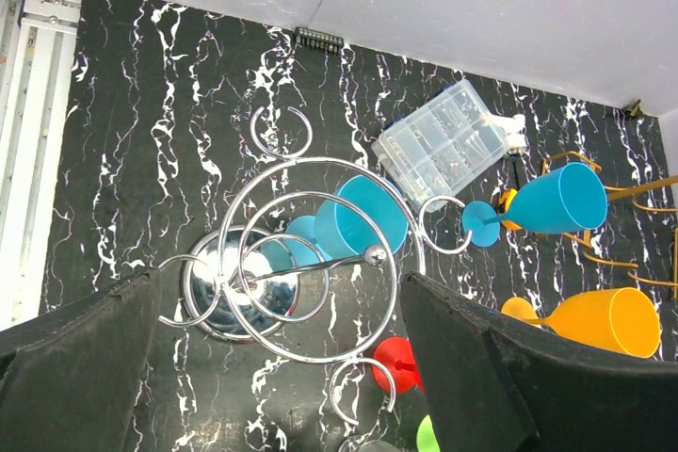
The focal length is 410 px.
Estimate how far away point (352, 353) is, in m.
0.287
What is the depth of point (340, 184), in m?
0.583
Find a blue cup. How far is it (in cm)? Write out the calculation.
Position in the image: (560, 202)
Edges: (546, 174), (553, 232)
Apparent size = √((553 − 546)² + (232 − 174)²) = 58 px
True size ≈ 7.4 cm
Distance = focal length × true size / apparent size = 410 × 7.4 / 58 = 52.3 cm
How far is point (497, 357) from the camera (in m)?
0.083
